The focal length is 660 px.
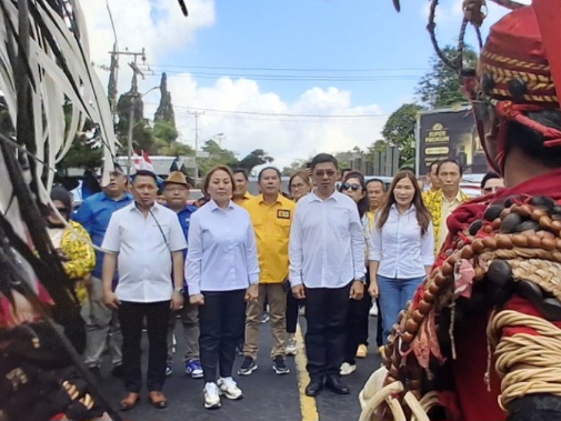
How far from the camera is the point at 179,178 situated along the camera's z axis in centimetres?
602

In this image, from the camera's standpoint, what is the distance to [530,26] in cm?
117

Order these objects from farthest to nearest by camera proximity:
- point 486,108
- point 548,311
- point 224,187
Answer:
point 224,187 > point 486,108 > point 548,311

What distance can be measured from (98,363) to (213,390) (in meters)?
4.01

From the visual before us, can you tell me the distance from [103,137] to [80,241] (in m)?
0.13

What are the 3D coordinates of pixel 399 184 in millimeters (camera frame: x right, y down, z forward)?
(964, -207, 5412)

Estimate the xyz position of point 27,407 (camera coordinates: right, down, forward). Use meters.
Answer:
(-0.28, 0.21, 0.71)

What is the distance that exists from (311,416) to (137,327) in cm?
137

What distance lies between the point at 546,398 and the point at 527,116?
1.62 ft

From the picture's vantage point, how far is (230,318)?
4945 mm

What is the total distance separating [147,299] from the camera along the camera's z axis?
15.0 ft

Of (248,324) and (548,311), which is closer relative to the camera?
(548,311)

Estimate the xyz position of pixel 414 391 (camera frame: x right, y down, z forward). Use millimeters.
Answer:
(267, 359, 1323)

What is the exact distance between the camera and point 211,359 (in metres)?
4.83

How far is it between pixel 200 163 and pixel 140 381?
1882 inches

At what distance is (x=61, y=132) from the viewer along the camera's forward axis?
79 cm

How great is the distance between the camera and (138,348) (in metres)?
4.53

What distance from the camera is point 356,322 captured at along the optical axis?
6.02m

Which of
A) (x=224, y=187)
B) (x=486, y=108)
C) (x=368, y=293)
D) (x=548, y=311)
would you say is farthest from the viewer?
(x=368, y=293)

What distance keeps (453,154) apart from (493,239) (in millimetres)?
16232

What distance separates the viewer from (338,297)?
5.12 m

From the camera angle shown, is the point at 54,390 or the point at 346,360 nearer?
the point at 54,390

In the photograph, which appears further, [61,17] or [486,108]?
[486,108]
